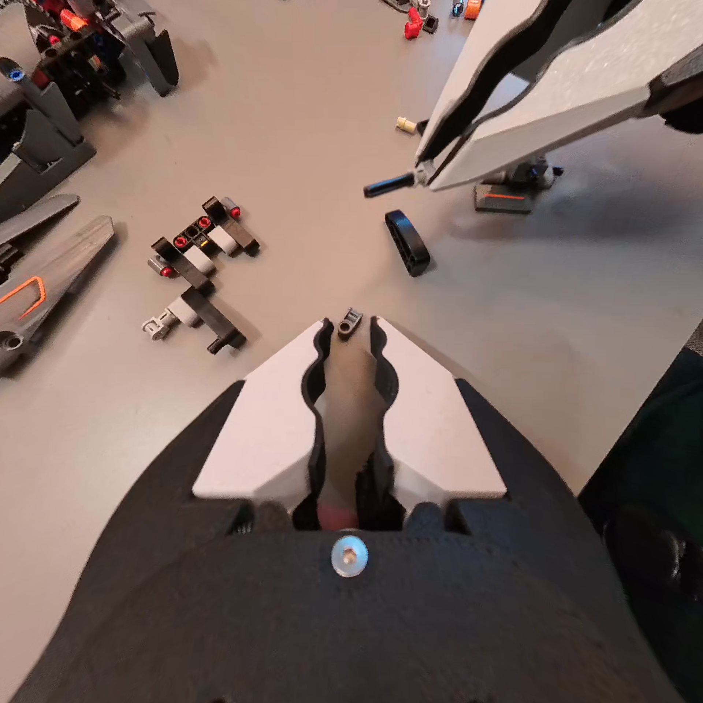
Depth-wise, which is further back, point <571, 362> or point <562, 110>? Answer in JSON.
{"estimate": "point <571, 362>"}

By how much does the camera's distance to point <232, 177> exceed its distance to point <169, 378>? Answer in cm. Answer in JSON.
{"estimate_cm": 2.6}

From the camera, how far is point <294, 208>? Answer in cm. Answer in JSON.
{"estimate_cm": 17.0}

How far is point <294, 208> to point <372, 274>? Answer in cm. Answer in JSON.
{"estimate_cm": 6.0}

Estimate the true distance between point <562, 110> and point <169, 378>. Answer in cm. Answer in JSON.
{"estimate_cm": 18.5}

